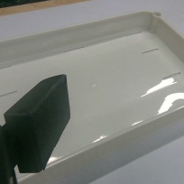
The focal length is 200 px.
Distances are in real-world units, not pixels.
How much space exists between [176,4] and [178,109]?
330mm

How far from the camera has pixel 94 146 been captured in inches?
7.65

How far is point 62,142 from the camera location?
0.237 meters

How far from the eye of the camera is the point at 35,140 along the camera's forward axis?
2.98 inches

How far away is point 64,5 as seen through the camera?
0.431m

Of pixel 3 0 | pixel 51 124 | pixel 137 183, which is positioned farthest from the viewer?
pixel 3 0

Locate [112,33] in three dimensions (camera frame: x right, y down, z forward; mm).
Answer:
(37, -106, 351)

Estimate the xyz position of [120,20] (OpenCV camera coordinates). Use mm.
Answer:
(51, -126, 341)

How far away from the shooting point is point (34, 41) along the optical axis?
31.5 cm

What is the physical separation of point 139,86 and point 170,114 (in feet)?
0.252

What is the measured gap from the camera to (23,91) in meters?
0.286

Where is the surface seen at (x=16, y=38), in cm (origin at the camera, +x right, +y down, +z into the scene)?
(-10.5, -7.7, 30.4)

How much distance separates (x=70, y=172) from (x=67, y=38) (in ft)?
0.680

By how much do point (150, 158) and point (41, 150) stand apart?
0.172 m

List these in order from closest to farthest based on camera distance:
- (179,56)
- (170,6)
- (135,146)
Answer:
(135,146), (179,56), (170,6)

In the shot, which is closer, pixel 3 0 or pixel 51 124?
pixel 51 124

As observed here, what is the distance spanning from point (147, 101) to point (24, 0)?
180.5 cm

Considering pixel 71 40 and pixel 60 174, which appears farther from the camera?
pixel 71 40

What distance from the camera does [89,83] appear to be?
0.290m

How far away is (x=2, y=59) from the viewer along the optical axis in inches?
12.38

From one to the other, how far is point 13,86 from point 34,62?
5.3cm

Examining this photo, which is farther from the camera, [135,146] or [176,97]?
[176,97]

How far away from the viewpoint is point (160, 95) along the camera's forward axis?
0.269m
